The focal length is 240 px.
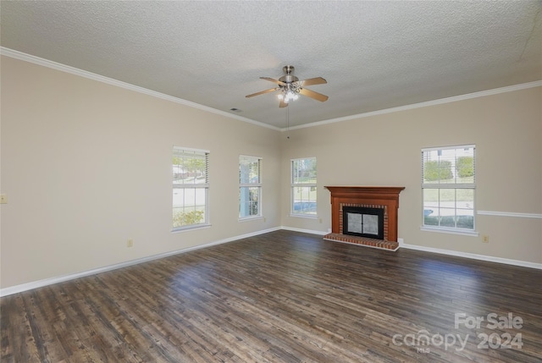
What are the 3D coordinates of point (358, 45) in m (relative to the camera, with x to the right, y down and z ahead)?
(0.99, -1.54, 2.75)

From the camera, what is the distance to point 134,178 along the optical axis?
156 inches

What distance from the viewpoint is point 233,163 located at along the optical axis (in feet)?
18.5

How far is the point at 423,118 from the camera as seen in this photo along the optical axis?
4.78m

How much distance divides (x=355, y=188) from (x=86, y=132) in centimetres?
502

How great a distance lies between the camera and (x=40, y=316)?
2438 millimetres

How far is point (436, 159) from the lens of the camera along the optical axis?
4.74 meters

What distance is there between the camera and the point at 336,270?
3711mm

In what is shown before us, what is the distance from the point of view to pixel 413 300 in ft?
8.93

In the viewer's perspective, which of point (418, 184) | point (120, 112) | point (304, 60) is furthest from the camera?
point (418, 184)

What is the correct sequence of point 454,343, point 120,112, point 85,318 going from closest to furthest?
1. point 454,343
2. point 85,318
3. point 120,112

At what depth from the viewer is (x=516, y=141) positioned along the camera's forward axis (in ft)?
12.9

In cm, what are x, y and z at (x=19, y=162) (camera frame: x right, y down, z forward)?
(-306, -24, 296)

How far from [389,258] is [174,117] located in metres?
4.65

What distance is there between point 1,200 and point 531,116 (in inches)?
292

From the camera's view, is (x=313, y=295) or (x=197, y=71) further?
(x=197, y=71)

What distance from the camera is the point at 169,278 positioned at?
337 centimetres

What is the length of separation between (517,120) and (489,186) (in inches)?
44.0

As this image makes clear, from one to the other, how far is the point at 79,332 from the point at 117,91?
10.7ft

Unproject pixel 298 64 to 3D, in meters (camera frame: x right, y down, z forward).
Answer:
(0.36, -1.51, 3.16)

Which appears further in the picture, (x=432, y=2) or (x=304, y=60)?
(x=304, y=60)

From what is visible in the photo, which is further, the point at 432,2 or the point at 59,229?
the point at 59,229

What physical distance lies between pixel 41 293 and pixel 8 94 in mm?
2400
